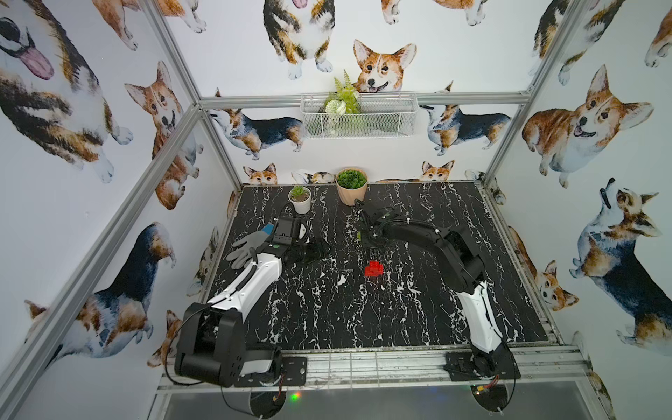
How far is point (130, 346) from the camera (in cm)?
63.0
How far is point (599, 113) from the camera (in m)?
0.721
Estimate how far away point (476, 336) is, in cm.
65.3
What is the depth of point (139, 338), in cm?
66.9
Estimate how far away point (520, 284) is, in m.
0.922
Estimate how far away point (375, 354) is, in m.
0.786
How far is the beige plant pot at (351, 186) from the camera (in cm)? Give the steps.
True span ≈ 13.1 cm
Edge pixels: (335, 186), (367, 186)
Span in pixels = 367 - 335 = 32 px
Focal length ≈ 260 px
Distance from the camera = focal length * true span / span in pixels = 260 * 13.1 / 32 = 106.4 cm
